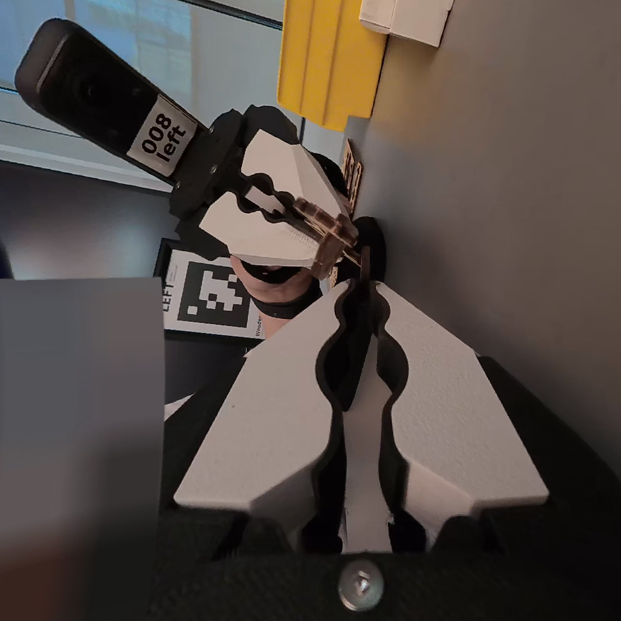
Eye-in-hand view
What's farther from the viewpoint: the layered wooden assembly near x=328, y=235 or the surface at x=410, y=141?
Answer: the surface at x=410, y=141
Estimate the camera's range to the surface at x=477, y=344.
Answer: 15.1 cm
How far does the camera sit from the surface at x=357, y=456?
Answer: 32.1 cm
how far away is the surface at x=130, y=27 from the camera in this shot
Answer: 252.6 cm
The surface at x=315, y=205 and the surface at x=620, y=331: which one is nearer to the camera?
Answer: the surface at x=620, y=331
